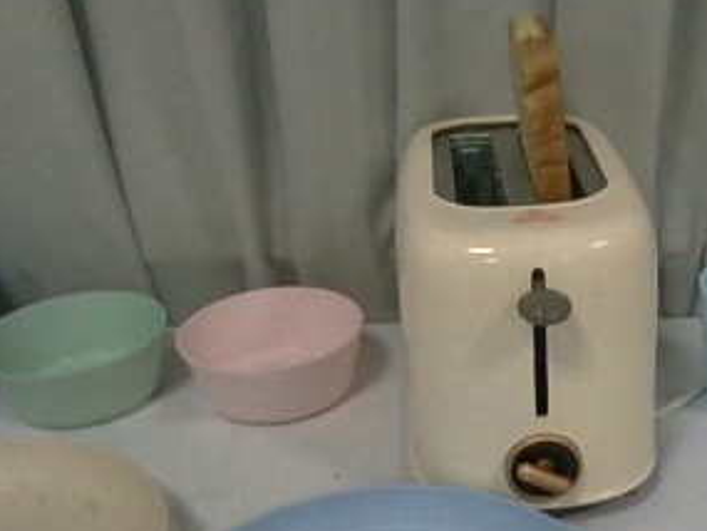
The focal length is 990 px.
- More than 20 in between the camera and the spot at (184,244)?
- Yes
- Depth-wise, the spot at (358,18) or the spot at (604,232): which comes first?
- The spot at (604,232)
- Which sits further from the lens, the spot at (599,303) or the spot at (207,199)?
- The spot at (207,199)
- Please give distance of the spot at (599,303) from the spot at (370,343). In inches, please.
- Approx. 10.8 in
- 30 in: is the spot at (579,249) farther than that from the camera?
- No
